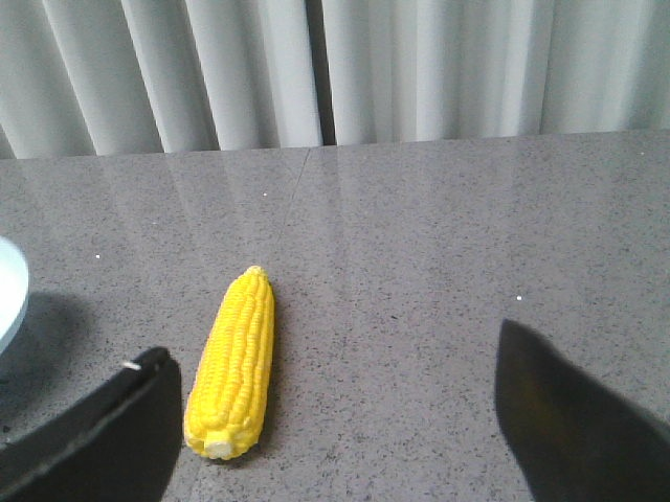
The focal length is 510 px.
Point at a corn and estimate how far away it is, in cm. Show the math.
Location: (231, 361)
Endpoints: (201, 356), (271, 369)
Apparent size = sqrt((271 - 201)^2 + (369 - 356)^2) = 71 px
Real size ≈ 4.9 cm
Depth = focal length * real size / apparent size = 510 * 4.9 / 71 = 35.2 cm
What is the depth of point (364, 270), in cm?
48.9
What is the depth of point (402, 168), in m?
0.657
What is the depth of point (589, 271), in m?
0.457
